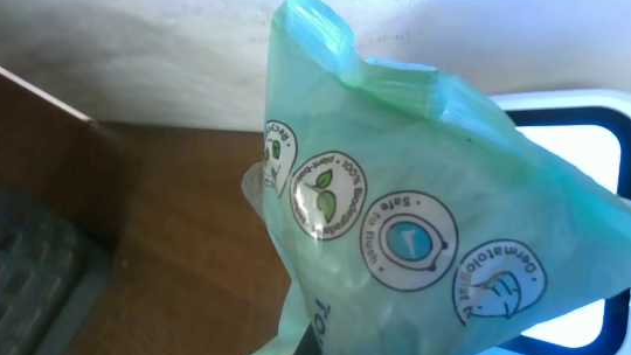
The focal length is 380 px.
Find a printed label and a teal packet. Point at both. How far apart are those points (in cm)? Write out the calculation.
Printed label: pixel (408, 231), depth ≈ 6.6 cm
Teal packet: pixel (450, 237), depth ≈ 6.6 cm
Offset in the image plane ≈ 0.7 cm
Depth offset = 6.6 - 6.6 = 0.0 cm
Distance = sqrt(offset in the image plane^2 + depth offset^2) = sqrt(0.7^2 + 0.0^2) = 0.7 cm
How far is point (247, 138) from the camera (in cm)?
40.2
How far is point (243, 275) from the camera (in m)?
0.309
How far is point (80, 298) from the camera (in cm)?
38.7
